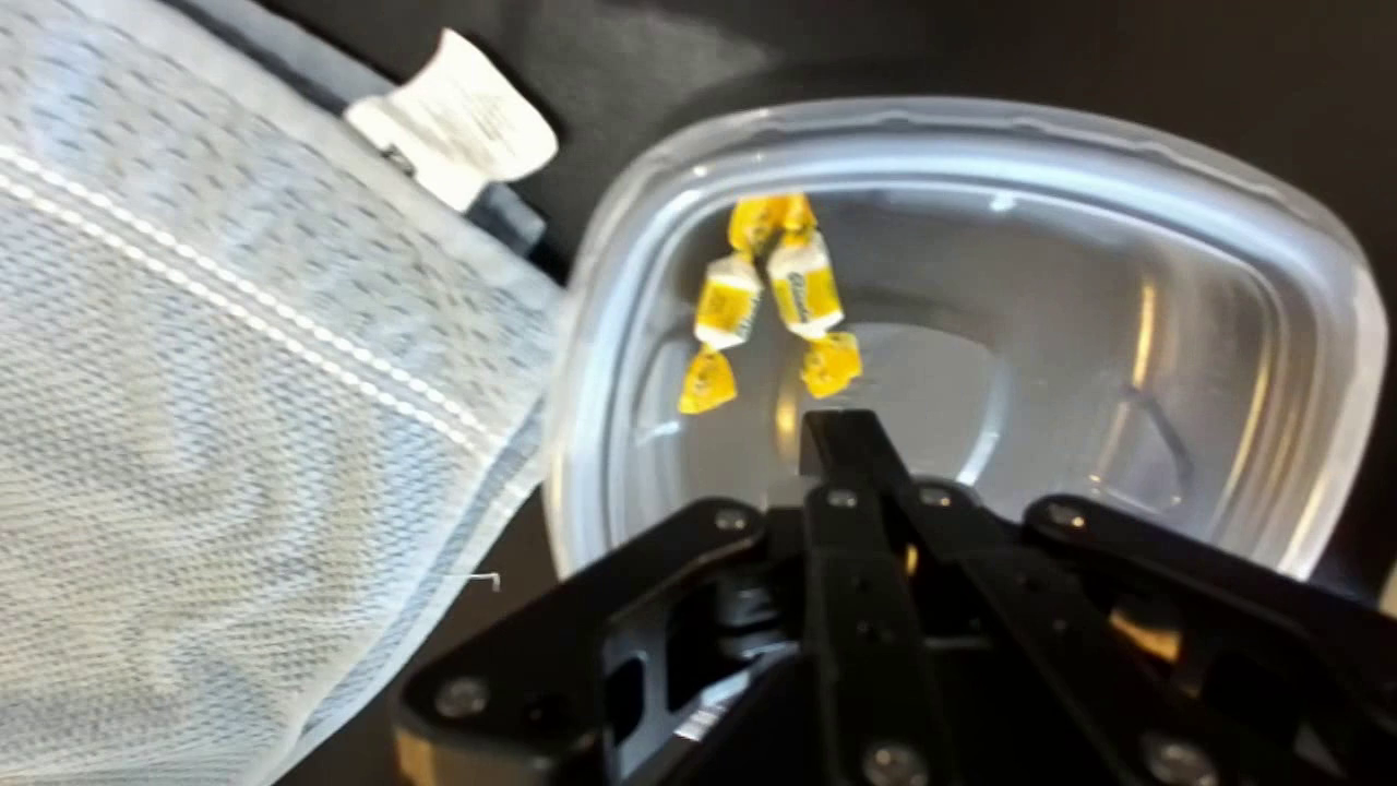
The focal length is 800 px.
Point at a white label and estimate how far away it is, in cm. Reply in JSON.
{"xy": [458, 123], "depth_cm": 19.5}
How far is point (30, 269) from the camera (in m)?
0.213
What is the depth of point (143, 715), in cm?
28.9
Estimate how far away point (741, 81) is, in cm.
19.6
